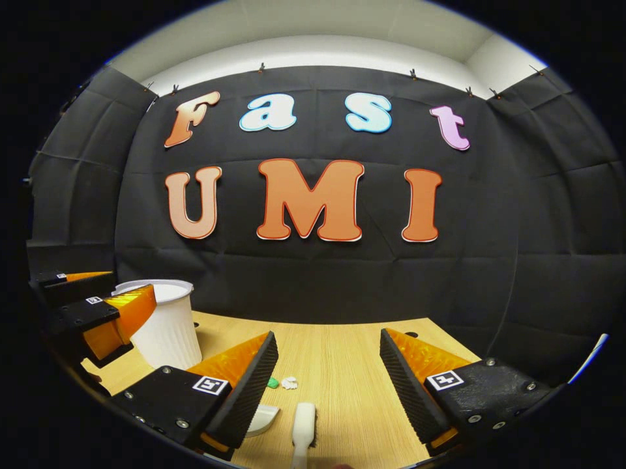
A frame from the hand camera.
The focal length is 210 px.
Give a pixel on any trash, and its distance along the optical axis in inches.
[291, 383], 14 inches
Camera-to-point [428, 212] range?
25 inches
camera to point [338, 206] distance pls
25 inches
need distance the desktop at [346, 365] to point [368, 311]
10 inches
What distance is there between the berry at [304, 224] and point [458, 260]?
I can't spot any berry.
